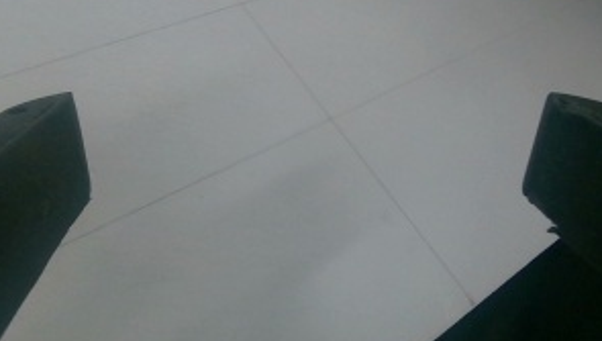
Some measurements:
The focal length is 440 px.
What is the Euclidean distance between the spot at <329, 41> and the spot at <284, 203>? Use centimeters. About 10.7 centimeters
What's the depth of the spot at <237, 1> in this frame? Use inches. About 10.0 inches
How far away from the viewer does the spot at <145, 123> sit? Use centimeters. About 20.3 centimeters
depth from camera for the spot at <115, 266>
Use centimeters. About 17.0 centimeters
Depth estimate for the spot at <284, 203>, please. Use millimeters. About 199 millimeters
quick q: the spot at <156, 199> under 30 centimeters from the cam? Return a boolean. True
